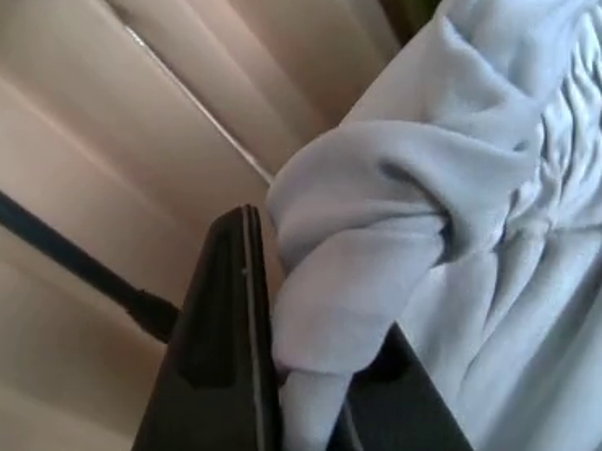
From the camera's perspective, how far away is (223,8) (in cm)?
57.1

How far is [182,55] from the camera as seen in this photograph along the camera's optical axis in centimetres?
58.6

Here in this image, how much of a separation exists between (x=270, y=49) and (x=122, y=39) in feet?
0.541

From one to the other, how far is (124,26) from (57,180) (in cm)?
19.4

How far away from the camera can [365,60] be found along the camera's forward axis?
2.232 feet

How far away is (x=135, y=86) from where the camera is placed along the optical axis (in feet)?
1.916

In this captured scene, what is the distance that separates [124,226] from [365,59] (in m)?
0.366

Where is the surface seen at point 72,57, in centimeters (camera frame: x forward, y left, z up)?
(54.6, 24.5, 18.0)

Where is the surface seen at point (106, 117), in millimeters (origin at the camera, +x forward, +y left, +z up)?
(587, 224, 123)

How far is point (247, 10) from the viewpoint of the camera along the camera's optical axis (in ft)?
1.904

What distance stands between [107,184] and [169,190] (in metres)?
0.076

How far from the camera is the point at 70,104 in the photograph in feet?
1.853

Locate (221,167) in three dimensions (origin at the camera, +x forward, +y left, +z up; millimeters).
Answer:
(672, 104, 73)

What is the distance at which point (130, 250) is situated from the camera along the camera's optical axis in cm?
65.5

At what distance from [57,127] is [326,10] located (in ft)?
1.093

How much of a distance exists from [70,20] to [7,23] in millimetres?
62

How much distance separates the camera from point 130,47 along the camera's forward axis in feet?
1.850

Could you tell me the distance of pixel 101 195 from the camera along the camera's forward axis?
2.059 ft
